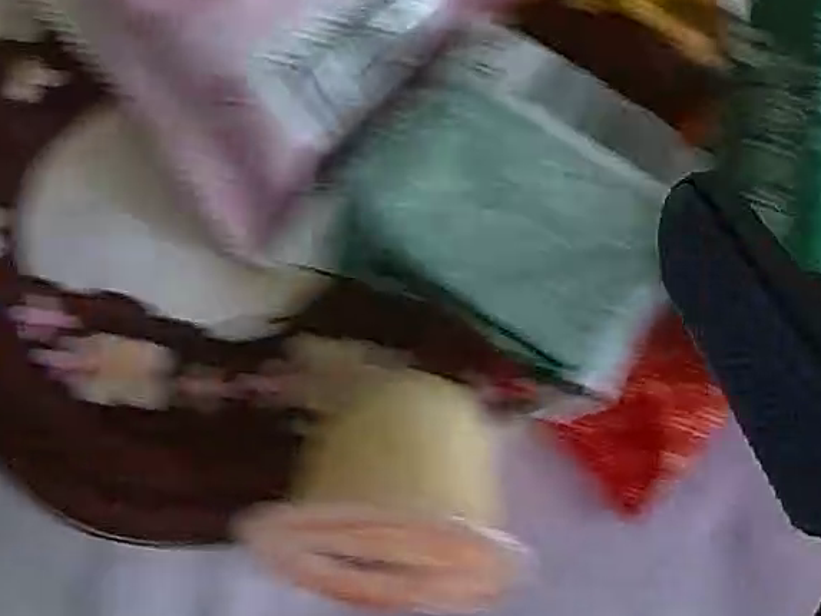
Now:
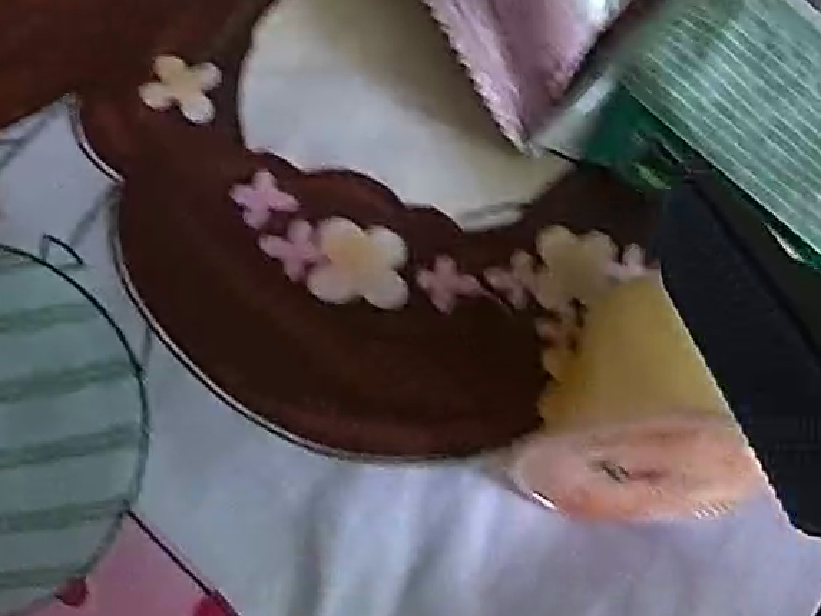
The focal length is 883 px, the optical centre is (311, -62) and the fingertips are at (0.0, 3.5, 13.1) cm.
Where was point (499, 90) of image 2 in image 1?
[228, 215]
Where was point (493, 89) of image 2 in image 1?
[223, 214]
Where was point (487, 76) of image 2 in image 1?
[216, 202]
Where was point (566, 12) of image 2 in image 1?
[268, 140]
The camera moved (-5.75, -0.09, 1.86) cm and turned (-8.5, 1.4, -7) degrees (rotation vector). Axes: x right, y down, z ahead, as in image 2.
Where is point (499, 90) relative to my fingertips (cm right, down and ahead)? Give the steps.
Match in image 1: (228, 215)
Lens distortion: small
With the camera's turn undone = (228, 215) rotated by (8.5, -1.4, 7) degrees = (185, 65)
Disparity in x = 185 − 499 = -314 px
Pixels from centre = 185 − 311 = -126 px
Depth = (focal length × move right − pixels from centre × move ahead) ÷ disparity = (883 × (-5.75) − (-126) × 1.86) ÷ (-314) = (-5077.25 − (-234.36)) ÷ (-314) = -4842.89 ÷ (-314) = 15.4 cm
Right of the camera = (x − centre x) × depth ÷ focal length = (499 − 311) × 15.4 ÷ 883 = 3.3 cm
Down from the camera = (y − centre y) × depth ÷ focal length = (90 − (-62)) × 15.4 ÷ 883 = 2.7 cm
Offset = (right, down, depth) − fingertips = (3.3, 2.7, 15.4) − (0.0, 3.5, 13.1) = (3.3, -0.8, 2.3) cm
Between the fingers? no
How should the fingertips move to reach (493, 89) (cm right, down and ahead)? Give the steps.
Match in image 1: (223, 214)
Lens distortion: small
With the camera's turn undone = (223, 214) rotated by (8.5, -1.4, 7) degrees = (180, 63)
Disparity in x = 180 − 493 = -313 px
Pixels from centre = 180 − 311 = -131 px
Depth = (focal length × move right − pixels from centre × move ahead) ÷ disparity = (883 × (-5.75) − (-131) × 1.86) ÷ (-313) = (-5077.25 − (-243.66)) ÷ (-313) = -4833.59 ÷ (-313) = 15.4 cm
Right of the camera = (x − centre x) × depth ÷ focal length = (493 − 311) × 15.4 ÷ 883 = 3.2 cm
Down from the camera = (y − centre y) × depth ÷ focal length = (89 − (-62)) × 15.4 ÷ 883 = 2.6 cm
Offset = (right, down, depth) − fingertips = (3.2, 2.6, 15.4) − (0.0, 3.5, 13.1) = (3.2, -0.9, 2.3) cm
Between the fingers? no
